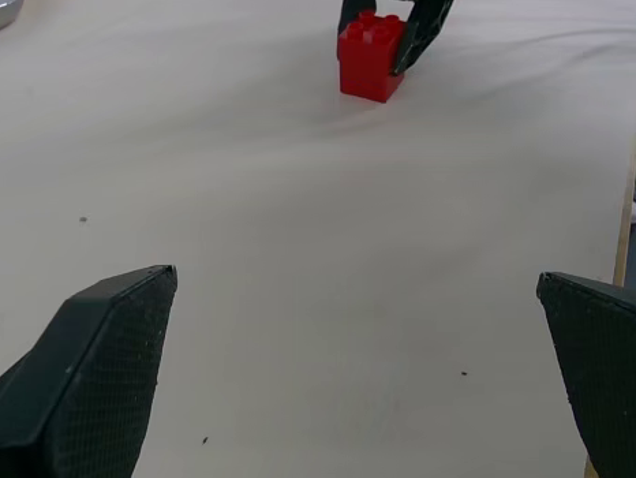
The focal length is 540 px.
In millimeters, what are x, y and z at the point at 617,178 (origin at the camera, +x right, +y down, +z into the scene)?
(156, -32, 279)

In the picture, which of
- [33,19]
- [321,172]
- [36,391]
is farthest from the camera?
[33,19]

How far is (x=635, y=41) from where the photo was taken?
405 millimetres

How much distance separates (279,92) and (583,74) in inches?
8.17

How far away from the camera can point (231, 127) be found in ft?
1.089

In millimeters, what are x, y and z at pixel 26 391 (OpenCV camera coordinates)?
(-33, 17, 61)

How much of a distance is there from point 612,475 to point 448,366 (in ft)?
0.387

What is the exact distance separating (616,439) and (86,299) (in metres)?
0.078

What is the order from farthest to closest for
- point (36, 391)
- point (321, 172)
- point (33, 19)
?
point (33, 19)
point (321, 172)
point (36, 391)

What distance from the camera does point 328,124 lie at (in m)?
0.329

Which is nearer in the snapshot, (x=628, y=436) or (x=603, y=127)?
(x=628, y=436)

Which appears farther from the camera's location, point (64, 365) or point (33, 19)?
point (33, 19)

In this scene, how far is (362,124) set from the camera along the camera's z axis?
0.327 m

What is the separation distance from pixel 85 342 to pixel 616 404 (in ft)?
0.240

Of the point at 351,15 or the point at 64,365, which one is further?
the point at 351,15

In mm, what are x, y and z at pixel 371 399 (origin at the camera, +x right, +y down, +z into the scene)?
(19, 56, 185)

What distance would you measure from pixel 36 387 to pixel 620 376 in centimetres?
7.7

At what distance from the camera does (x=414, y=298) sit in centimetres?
22.0

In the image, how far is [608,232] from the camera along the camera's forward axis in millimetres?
248

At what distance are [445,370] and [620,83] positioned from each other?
0.272 meters

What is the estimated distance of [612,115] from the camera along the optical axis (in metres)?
0.327

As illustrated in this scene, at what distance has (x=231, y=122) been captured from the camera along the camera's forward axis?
336 millimetres

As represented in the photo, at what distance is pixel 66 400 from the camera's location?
0.060 metres
